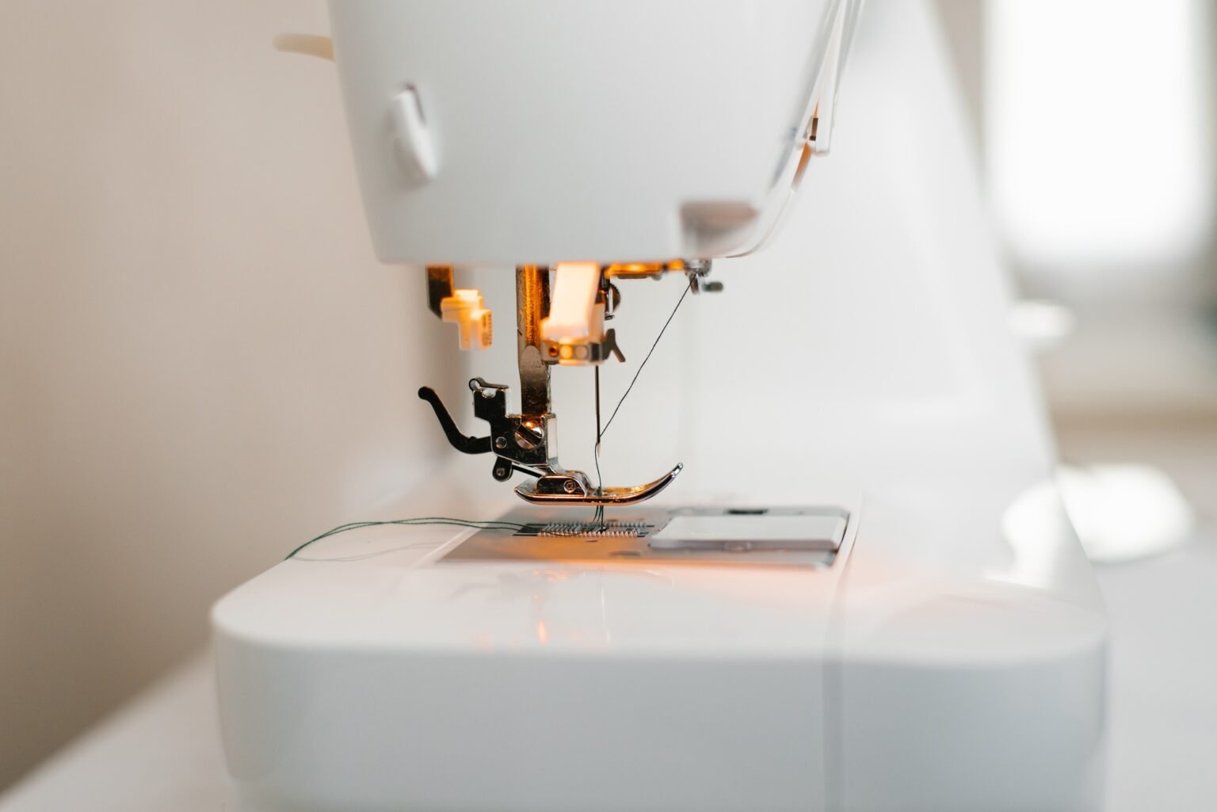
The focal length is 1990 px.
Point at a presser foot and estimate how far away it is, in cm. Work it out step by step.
Position in the image: (585, 493)
Endpoints: (516, 492), (671, 483)
Size in pixels = √((671 − 516)² + (492 − 483)²) = 155 px
True size ≈ 3.3 cm
Depth = focal length × true size / size in pixels = 1990 × 3.3 / 155 = 42.4 cm
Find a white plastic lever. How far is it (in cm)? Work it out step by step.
Position in the image: (413, 138)
Endpoints: (402, 92), (424, 183)
Size in pixels = √((424 − 402)² + (183 − 92)²) = 94 px
True size ≈ 1.8 cm
Depth = focal length × true size / size in pixels = 1990 × 1.8 / 94 = 38.1 cm
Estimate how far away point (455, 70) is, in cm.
37.5
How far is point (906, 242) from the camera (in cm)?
54.9
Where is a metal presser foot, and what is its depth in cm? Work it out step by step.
Position in the image: (536, 367)
Endpoints: (538, 503), (543, 267)
Size in pixels = √((543 − 538)² + (503 − 267)²) = 236 px
True size ≈ 5.0 cm
Depth = focal length × true size / size in pixels = 1990 × 5.0 / 236 = 42.2 cm
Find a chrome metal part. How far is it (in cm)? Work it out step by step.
Position in the image: (647, 539)
Endpoints: (443, 558), (845, 547)
Size in pixels = √((845 − 443)² + (558 − 547)²) = 402 px
True size ≈ 8.6 cm
Depth = focal length × true size / size in pixels = 1990 × 8.6 / 402 = 42.6 cm
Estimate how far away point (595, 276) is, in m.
0.41
